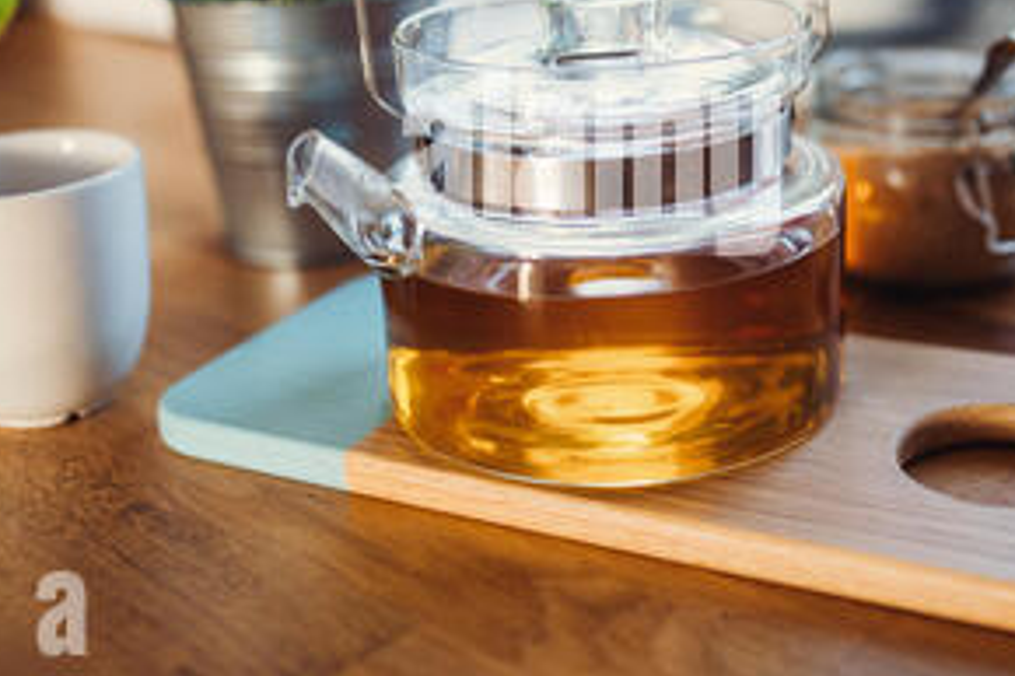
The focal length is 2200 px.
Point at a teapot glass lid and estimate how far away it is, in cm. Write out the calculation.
Pixel: (600, 92)
Edges: (400, 103), (806, 78)
Apparent size = sqrt((806 - 400)^2 + (103 - 78)^2) = 407 px
True size: about 12.9 cm
Depth = focal length * true size / apparent size = 2200 * 12.9 / 407 = 69.7 cm
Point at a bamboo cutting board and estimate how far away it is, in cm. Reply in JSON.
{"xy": [824, 488], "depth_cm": 68.0}
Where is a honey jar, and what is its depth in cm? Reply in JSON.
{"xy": [936, 166], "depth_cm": 83.2}
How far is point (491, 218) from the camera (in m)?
0.694
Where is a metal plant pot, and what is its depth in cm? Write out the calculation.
Pixel: (281, 103)
Edges: (264, 264), (295, 5)
Apparent size = sqrt((295 - 264)^2 + (264 - 5)^2) = 261 px
True size: about 10.4 cm
Depth = focal length * true size / apparent size = 2200 * 10.4 / 261 = 87.7 cm
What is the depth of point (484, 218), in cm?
69.5
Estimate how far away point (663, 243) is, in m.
0.680
